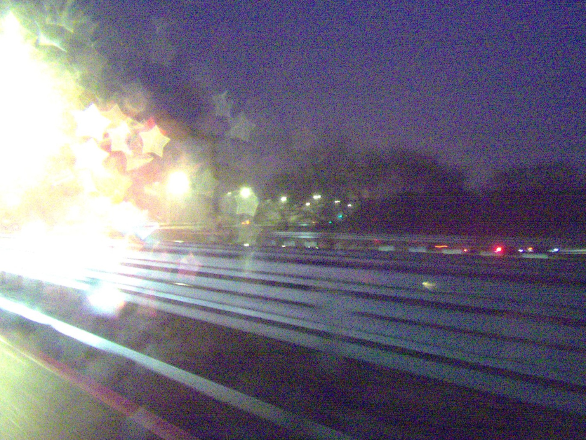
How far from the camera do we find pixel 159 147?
2240 cm

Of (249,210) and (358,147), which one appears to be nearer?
(358,147)

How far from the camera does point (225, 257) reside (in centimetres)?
1440

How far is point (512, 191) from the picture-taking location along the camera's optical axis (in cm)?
5549

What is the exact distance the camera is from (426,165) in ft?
102

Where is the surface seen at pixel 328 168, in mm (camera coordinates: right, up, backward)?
(2716, 3898, -30562)

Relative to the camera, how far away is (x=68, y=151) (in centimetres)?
1814

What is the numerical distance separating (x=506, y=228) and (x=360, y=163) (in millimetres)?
17858

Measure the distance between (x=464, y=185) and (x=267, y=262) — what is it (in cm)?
2197

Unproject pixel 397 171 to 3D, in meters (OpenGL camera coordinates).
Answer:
(8.76, 3.98, -33.16)

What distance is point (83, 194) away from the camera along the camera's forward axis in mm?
38418

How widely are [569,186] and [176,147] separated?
2030 inches

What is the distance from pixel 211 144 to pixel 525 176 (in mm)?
45777

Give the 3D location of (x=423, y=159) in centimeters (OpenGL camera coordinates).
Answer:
(1001, 455, -3063)

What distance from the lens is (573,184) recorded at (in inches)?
1994

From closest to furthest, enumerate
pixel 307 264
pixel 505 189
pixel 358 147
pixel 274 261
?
pixel 307 264 → pixel 274 261 → pixel 358 147 → pixel 505 189

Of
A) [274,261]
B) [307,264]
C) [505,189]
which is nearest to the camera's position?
[307,264]

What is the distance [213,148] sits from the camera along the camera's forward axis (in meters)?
25.7

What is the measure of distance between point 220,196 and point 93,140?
908 centimetres

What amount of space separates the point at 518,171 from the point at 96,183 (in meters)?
52.5

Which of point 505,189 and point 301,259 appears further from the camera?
point 505,189

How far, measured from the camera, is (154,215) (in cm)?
5247

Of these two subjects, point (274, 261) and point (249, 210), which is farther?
point (249, 210)
